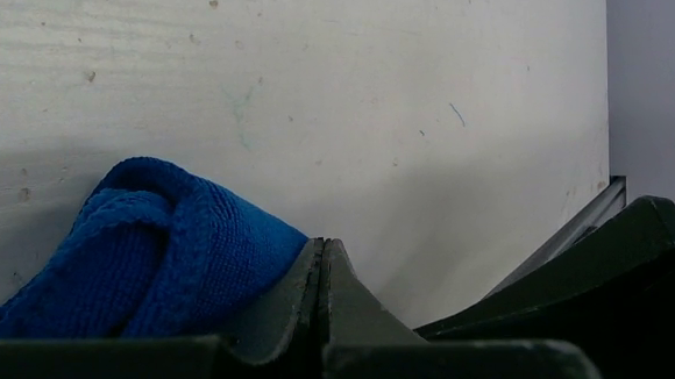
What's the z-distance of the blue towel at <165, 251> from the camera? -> 0.10 metres
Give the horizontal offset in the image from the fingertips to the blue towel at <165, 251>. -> left by 0.03 metres
